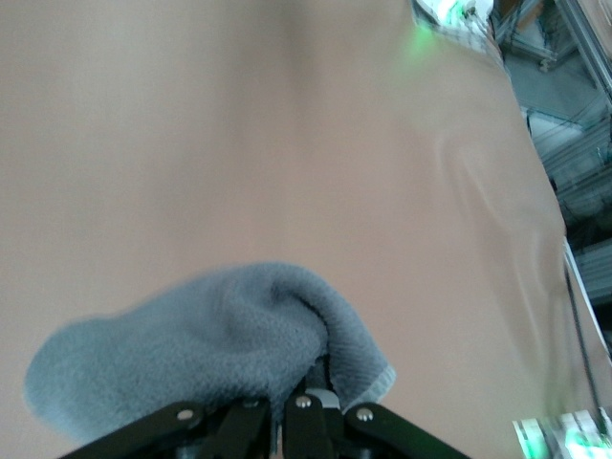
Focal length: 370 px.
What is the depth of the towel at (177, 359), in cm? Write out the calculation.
Real size: about 12.4 cm
Edge pixels: (24, 390), (361, 323)
Size in pixels = sqrt((361 - 24)^2 + (390 - 323)^2) = 344 px
Distance = focal length * real size / size in pixels = 370 * 12.4 / 344 = 13.3 cm
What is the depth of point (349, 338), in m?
0.134
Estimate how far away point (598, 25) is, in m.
1.253
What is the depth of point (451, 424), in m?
0.468
